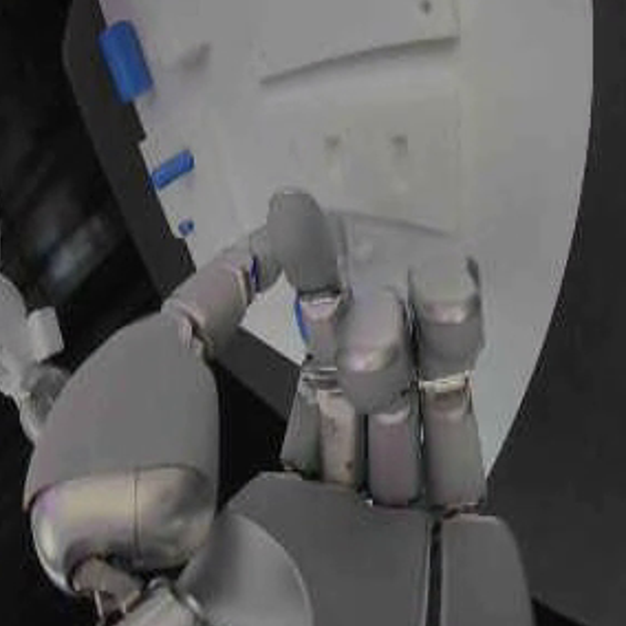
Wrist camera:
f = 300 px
Depth to the point at (206, 31), please.
It's roughly 157 mm from the lens.
How far is the point at (371, 276) located from the point at (499, 168)?
They're about 92 mm apart.
Identify whichever of the point at (362, 232) and the point at (499, 168) lies farther from the camera.
The point at (362, 232) is the more distant one.
How far away from the viewer does the point at (369, 153) sit?
The depth is 136 mm.
What's the range from the camera to the point at (78, 234)?
757 mm.
Looking at this photo, what's the depth of the point at (371, 276)?
185 mm from the camera.
How far back from the lens is the point at (245, 417)?
It's roughly 795 mm from the lens.
